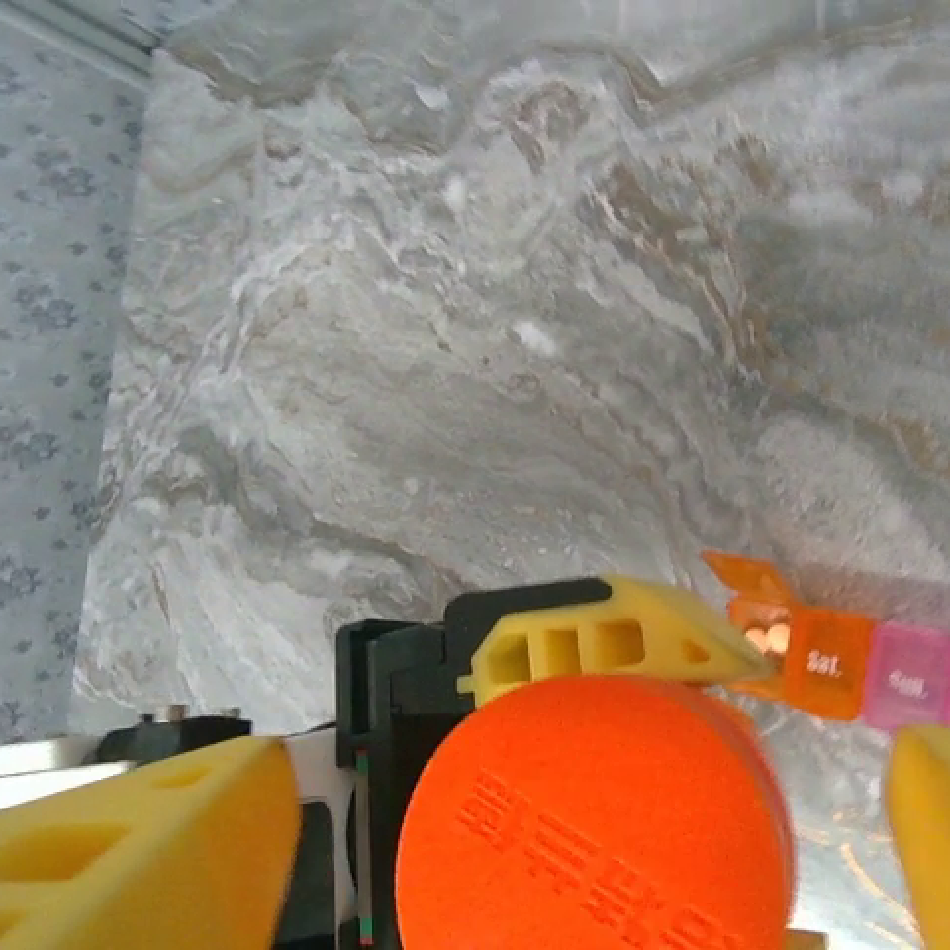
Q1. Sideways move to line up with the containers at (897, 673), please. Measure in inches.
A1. Should be 4.5in right.

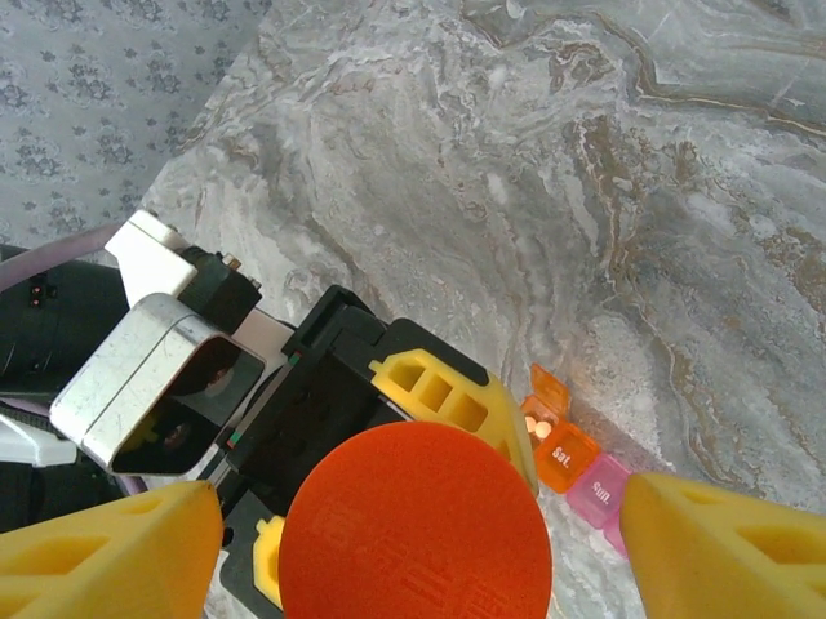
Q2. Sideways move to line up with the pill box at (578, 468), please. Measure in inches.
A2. Should be 4.0in right.

